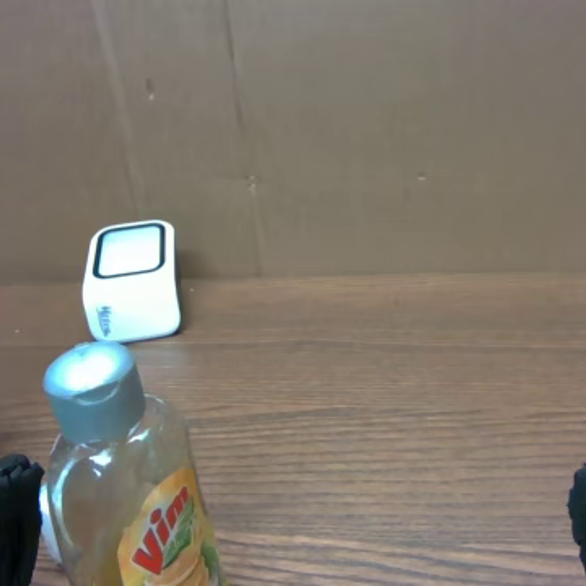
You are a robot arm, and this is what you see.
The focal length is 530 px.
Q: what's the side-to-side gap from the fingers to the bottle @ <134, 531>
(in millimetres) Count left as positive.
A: 69
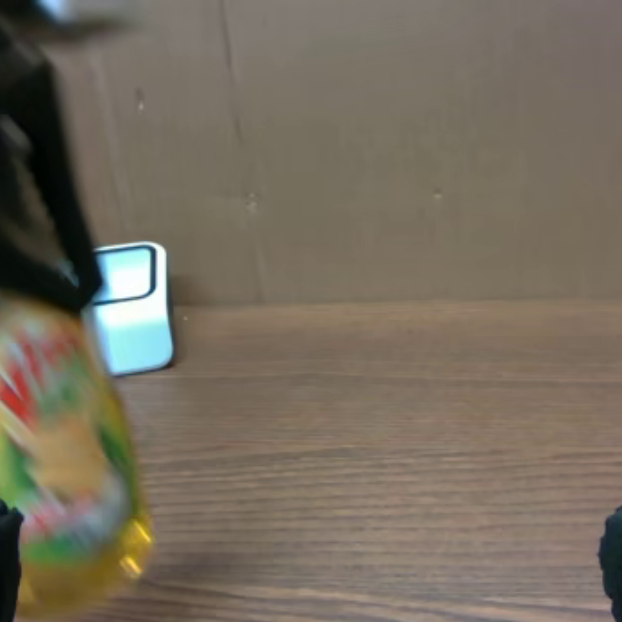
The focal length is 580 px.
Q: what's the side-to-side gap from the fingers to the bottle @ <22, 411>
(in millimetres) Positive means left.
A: 95
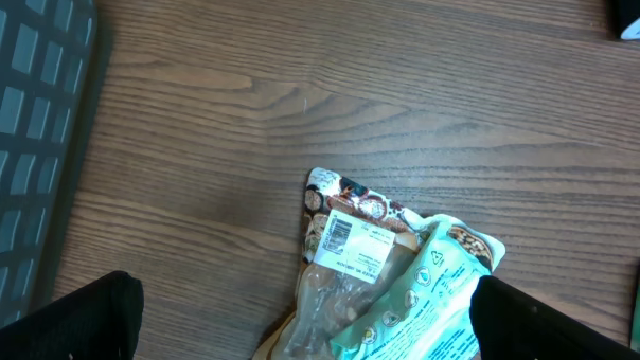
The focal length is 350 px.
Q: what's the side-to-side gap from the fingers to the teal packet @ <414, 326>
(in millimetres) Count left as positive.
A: -73
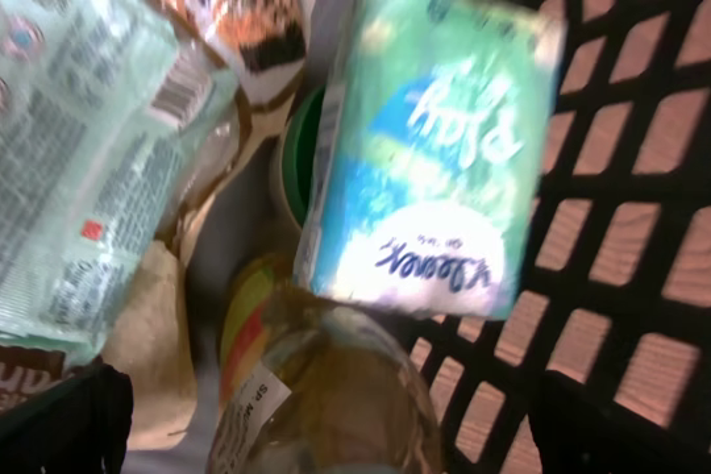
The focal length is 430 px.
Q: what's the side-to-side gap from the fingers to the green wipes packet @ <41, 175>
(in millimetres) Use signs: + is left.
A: 83
